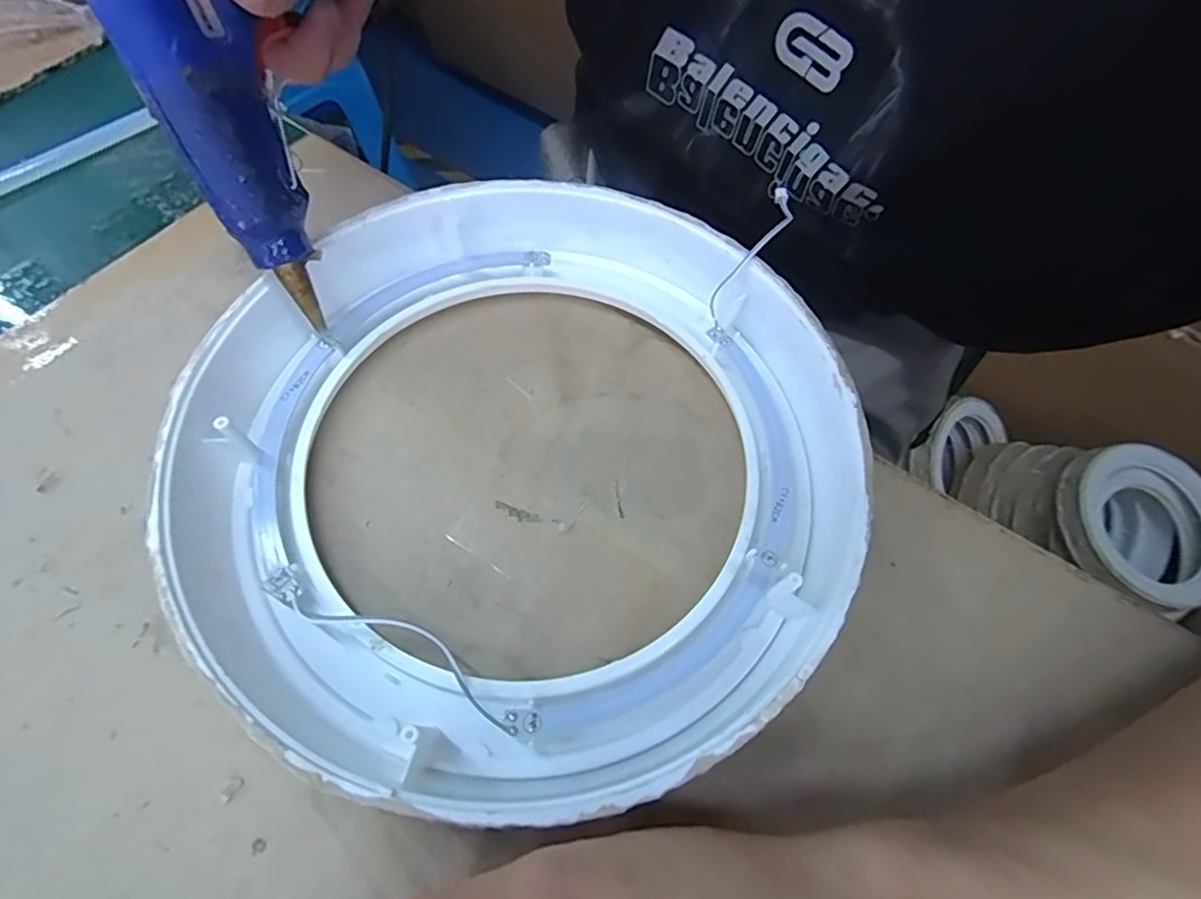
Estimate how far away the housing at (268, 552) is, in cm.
19.7
